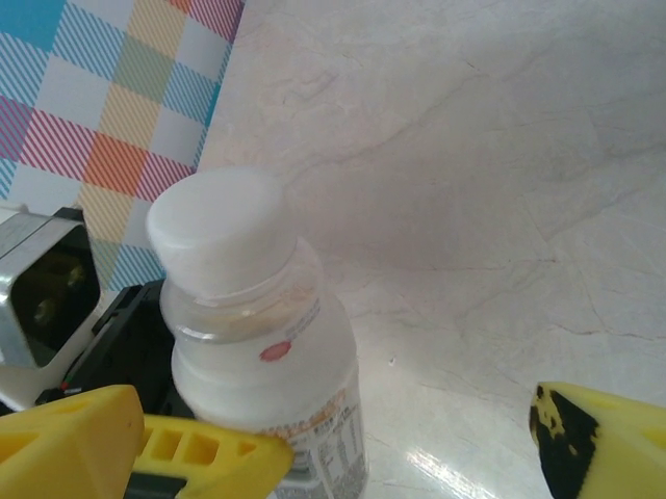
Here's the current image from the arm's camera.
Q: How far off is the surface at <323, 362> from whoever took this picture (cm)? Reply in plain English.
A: Its depth is about 14.0cm.
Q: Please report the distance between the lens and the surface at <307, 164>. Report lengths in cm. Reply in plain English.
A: Roughly 51.6cm from the viewpoint.
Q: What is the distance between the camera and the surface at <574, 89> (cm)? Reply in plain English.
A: It's 30.6cm away.
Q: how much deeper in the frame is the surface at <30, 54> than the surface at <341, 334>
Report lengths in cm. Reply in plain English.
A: Looks like 45.6cm.
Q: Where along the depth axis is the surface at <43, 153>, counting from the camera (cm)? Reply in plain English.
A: I'd say 63.0cm.
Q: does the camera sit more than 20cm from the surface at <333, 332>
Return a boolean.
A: false
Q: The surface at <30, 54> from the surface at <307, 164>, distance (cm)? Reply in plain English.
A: approx 46.3cm
